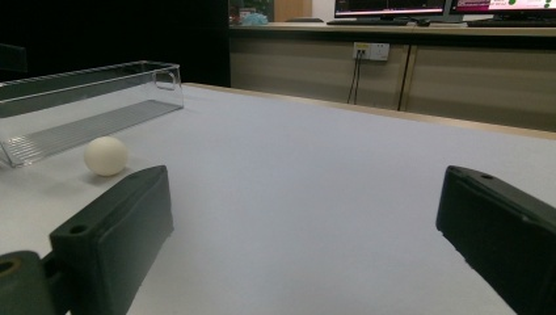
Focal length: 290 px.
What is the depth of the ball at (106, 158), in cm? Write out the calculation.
Physical size ≈ 3.9 cm
Opposite edges: (106, 137), (106, 175)
Apparent size = 175 − 137 = 38 px
Distance = focal length × physical size ÷ apparent size = 290 × 3.9 ÷ 38 = 29.8 cm
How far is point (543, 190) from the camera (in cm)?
26.1
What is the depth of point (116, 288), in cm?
6.2
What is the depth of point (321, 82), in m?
1.67
